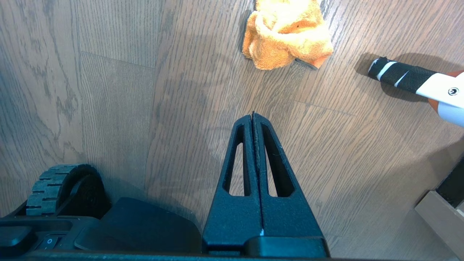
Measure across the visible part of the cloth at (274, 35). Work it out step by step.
True size ≈ 12.7 cm
Edge pixels: (244, 35), (330, 35)
Apparent size = 330 - 244 = 86 px
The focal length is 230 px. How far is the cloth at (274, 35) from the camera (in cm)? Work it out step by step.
Depth = focal length × true size / apparent size = 230 × 12.7 / 86 = 34.0 cm
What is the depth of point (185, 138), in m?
0.470
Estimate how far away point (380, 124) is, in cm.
43.8
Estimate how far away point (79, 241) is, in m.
0.304
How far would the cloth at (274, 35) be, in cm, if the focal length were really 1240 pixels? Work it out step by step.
Depth = focal length × true size / apparent size = 1240 × 12.7 / 86 = 183.1 cm
